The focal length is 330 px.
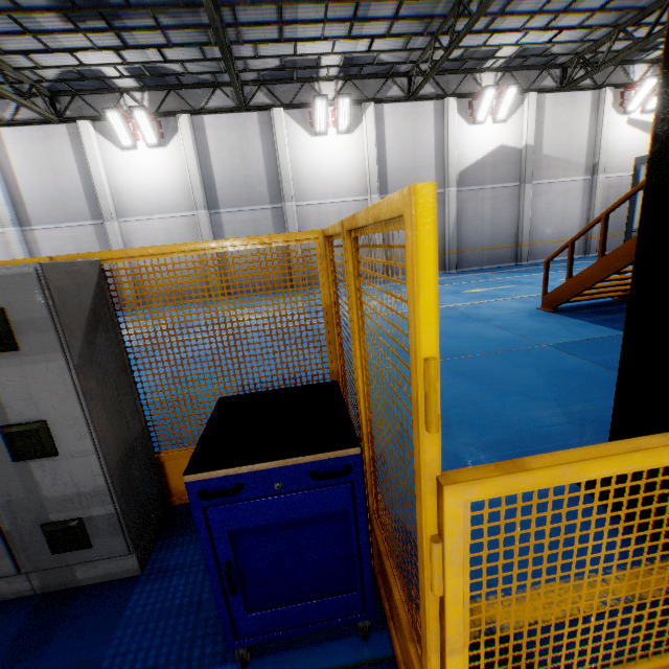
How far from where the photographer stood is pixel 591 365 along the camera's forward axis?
5.00 meters

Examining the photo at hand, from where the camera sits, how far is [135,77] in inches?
518

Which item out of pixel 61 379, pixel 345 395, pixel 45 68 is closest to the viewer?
pixel 61 379

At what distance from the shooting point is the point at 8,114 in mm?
13688

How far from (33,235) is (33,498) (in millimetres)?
17948

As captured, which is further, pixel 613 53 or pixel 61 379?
pixel 613 53

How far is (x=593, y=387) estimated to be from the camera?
14.3 ft

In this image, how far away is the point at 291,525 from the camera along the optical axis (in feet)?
5.35

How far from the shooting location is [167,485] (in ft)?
9.86

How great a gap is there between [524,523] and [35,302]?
350cm

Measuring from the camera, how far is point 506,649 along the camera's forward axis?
176cm

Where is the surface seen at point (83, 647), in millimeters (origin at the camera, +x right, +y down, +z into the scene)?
(-1483, 1847, 1974)

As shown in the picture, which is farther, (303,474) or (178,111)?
(178,111)

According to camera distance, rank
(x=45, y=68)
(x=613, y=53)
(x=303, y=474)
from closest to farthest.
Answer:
(x=303, y=474) → (x=45, y=68) → (x=613, y=53)

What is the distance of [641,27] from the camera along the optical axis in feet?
43.6

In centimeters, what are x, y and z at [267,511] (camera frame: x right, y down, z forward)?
(-32, 83, 157)

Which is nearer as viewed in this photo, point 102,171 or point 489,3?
point 489,3

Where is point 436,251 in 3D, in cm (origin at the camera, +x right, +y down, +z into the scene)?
(23, -19, 77)

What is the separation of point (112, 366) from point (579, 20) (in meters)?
19.0

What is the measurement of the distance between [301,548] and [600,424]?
3548 mm

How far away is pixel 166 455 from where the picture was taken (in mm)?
2902

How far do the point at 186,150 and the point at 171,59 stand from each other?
3120 mm

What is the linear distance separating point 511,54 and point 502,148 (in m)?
3.62
